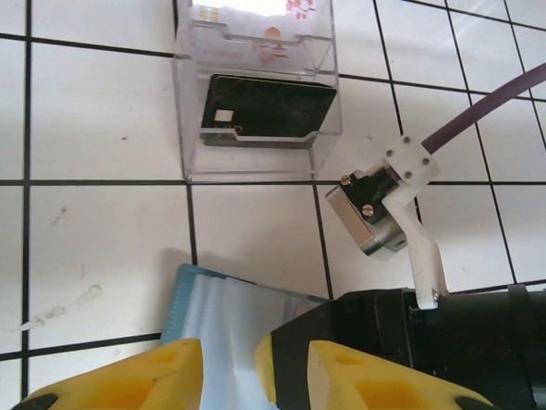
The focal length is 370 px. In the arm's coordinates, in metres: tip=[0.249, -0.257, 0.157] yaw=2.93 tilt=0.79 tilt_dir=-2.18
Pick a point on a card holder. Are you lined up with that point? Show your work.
Card holder: pixel (220, 310)
Spot straight below the gripper: (168, 334)
Offset right in the image ≈ 0.033 m
Offset up in the image ≈ 0.015 m
Image right, in the arm's axes = (cos(yaw), sin(yaw)) = (cos(2.93), sin(2.93)) = (-0.978, 0.210)
Image up, in the arm's axes = (-sin(yaw), cos(yaw)) = (-0.210, -0.978)
Move = offset right × image right + offset up × image up = 0.033 × (-0.978, 0.210) + 0.015 × (-0.210, -0.978) = (-0.035, -0.008) m
Goal = tip + move = (0.249, -0.257) + (-0.035, -0.008) = (0.214, -0.265) m
Length of the move = √((-0.035)² + (-0.008)²) = 0.036 m
Lined up (within 0.02 m)? 0.036 ≥ 0.02, so no
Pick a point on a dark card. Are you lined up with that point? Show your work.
Dark card: pixel (267, 110)
Spot straight below the gripper: (168, 334)
Offset right in the image ≈ 0.052 m
Offset up in the image ≈ 0.145 m
Image right, in the arm's axes = (cos(yaw), sin(yaw)) = (cos(2.93), sin(2.93)) = (-0.978, 0.210)
Image up, in the arm's axes = (-sin(yaw), cos(yaw)) = (-0.210, -0.978)
Move = offset right × image right + offset up × image up = 0.052 × (-0.978, 0.210) + 0.145 × (-0.210, -0.978) = (-0.081, -0.131) m
Goal = tip + move = (0.249, -0.257) + (-0.081, -0.131) = (0.168, -0.388) m
Length of the move = √((-0.081)² + (-0.131)²) = 0.154 m
Lined up (within 0.02 m)? 0.154 ≥ 0.02, so no
